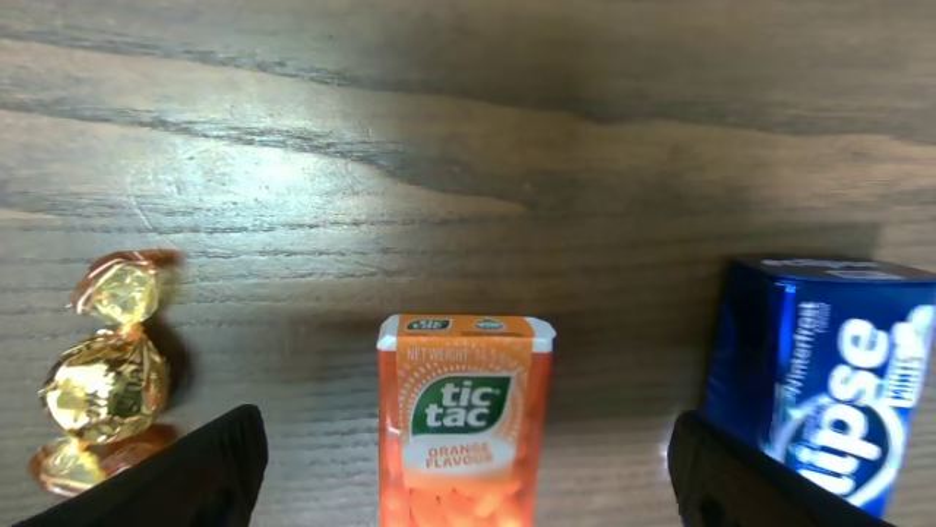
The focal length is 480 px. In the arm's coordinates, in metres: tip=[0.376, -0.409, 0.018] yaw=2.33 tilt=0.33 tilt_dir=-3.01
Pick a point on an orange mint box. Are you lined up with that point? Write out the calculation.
Orange mint box: pixel (468, 417)
Going straight down, the gripper lands at: (456, 429)
Offset right in the picture ≈ 0.003 m
Offset up in the picture ≈ 0.002 m
Picture right, in the arm's axes = (cos(yaw), sin(yaw)) = (cos(2.33), sin(2.33)) = (-0.688, 0.725)
Picture up, in the arm's axes = (-sin(yaw), cos(yaw)) = (-0.725, -0.688)
Move = offset right × picture right + offset up × picture up = 0.003 × (-0.688, 0.725) + 0.002 × (-0.725, -0.688) = (-0.004, 0.001) m
New position = tip + move = (0.376, -0.409) + (-0.004, 0.001) = (0.372, -0.408) m
Distance to move = √((-0.004)² + 0.001²) = 0.004 m
Lined up (within 0.02 m)? 0.004 < 0.02, so yes
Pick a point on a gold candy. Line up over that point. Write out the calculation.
Gold candy: pixel (108, 372)
Going straight down, the gripper lands at: (456, 429)
Offset right in the picture ≈ -0.073 m
Offset up in the picture ≈ 0.012 m
Picture right, in the arm's axes = (cos(yaw), sin(yaw)) = (cos(2.33), sin(2.33)) = (-0.688, 0.725)
Picture up, in the arm's axes = (-sin(yaw), cos(yaw)) = (-0.725, -0.688)
Move = offset right × picture right + offset up × picture up = -0.073 × (-0.688, 0.725) + 0.012 × (-0.725, -0.688) = (0.042, -0.061) m
New position = tip + move = (0.376, -0.409) + (0.042, -0.061) = (0.418, -0.470) m
Distance to move = √(0.042² + (-0.061)²) = 0.074 m
Lined up before moving (within 0.02 m)? 0.074 ≥ 0.02, so no
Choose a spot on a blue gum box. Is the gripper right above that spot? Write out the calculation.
Blue gum box: pixel (819, 382)
Going straight down, the gripper lands at: (456, 429)
Offset right in the picture ≈ 0.078 m
Offset up in the picture ≈ 0.009 m
Picture right, in the arm's axes = (cos(yaw), sin(yaw)) = (cos(2.33), sin(2.33)) = (-0.688, 0.725)
Picture up, in the arm's axes = (-sin(yaw), cos(yaw)) = (-0.725, -0.688)
Move = offset right × picture right + offset up × picture up = 0.078 × (-0.688, 0.725) + 0.009 × (-0.725, -0.688) = (-0.060, 0.050) m
New position = tip + move = (0.376, -0.409) + (-0.060, 0.050) = (0.316, -0.359) m
Distance to move = √((-0.060)² + 0.050²) = 0.078 m
Lined up (within 0.02 m)? 0.078 ≥ 0.02, so no
